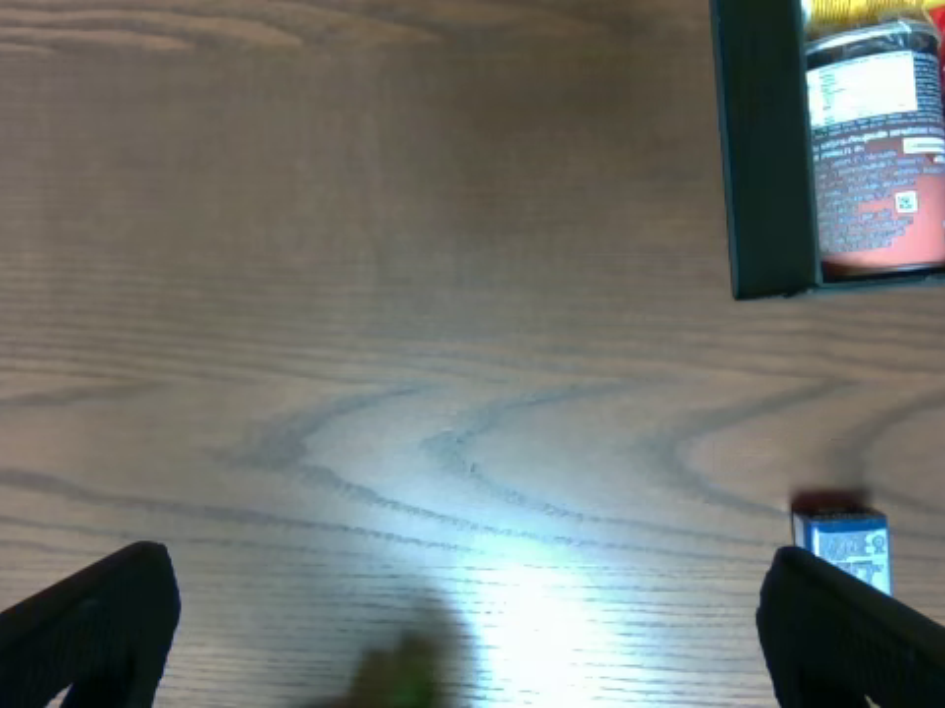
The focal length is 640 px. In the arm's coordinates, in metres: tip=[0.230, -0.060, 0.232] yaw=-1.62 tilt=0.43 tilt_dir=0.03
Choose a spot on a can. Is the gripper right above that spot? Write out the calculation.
Can: pixel (875, 81)
Going straight down, the gripper lands at: (474, 407)
Gap right in the image: about 0.163 m
Gap up in the image: about 0.144 m
Image right, in the arm's axes = (cos(yaw), sin(yaw)) = (cos(-1.62), sin(-1.62)) = (-0.049, -0.999)
Image up, in the arm's axes = (-sin(yaw), cos(yaw)) = (0.999, -0.049)
Move = gap right * image right + gap up * image up = 0.163 * (-0.049, -0.999) + 0.144 * (0.999, -0.049) = (0.136, -0.170) m
New position = tip + move = (0.230, -0.060) + (0.136, -0.170) = (0.366, -0.230) m
Distance to move = sqrt(0.136^2 + (-0.170)^2) = 0.218 m
Lined up (within 0.02 m)? 0.218 >= 0.02, so no
